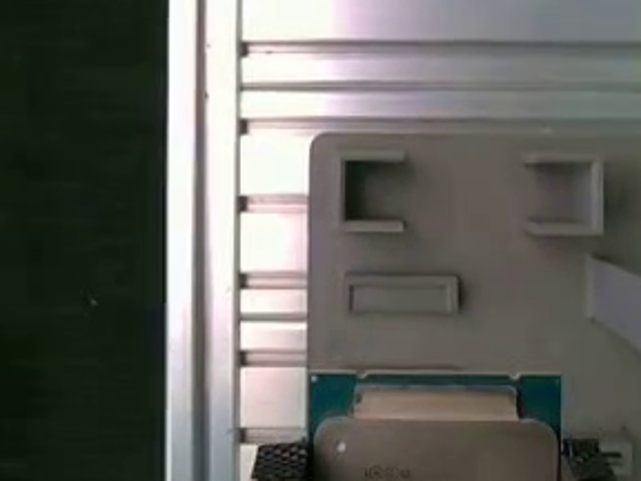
* **point (615, 413) → point (450, 134) length (cm):** 16.4
* **which nearer point (163, 165) or point (559, 136):** point (559, 136)
* **depth reading for point (439, 368) (cm):** 45.4
* **estimated depth of point (136, 130) (cm):** 130.1
* **point (559, 136) to point (486, 448) dist (cm):** 31.7
